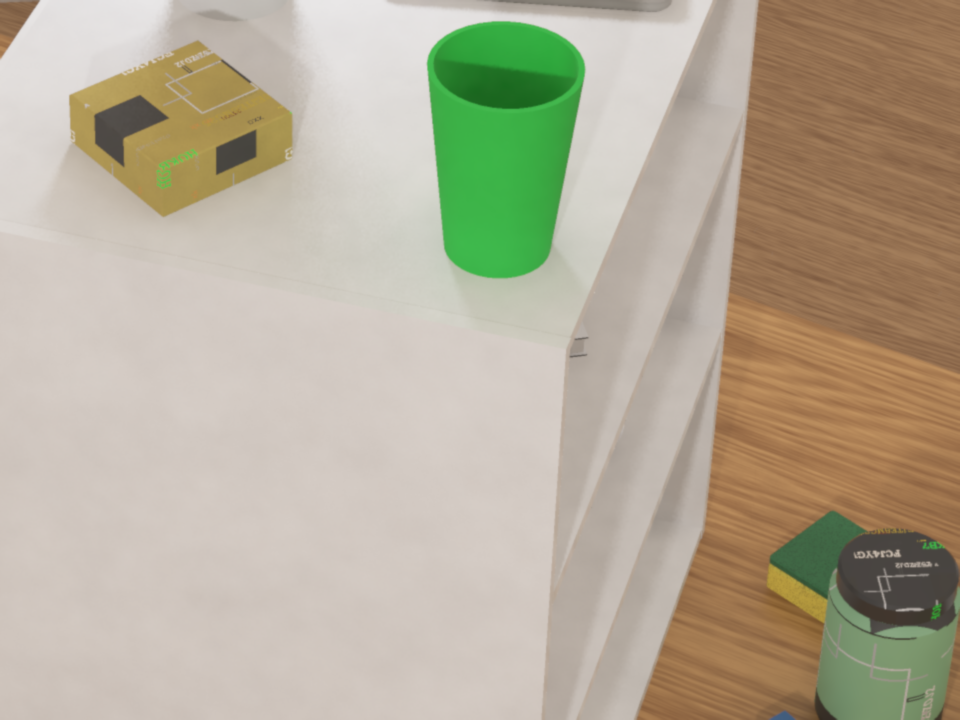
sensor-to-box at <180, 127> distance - 1.75 m
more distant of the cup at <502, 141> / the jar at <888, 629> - the jar
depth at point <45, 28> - 1.86 m
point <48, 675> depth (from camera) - 1.91 m
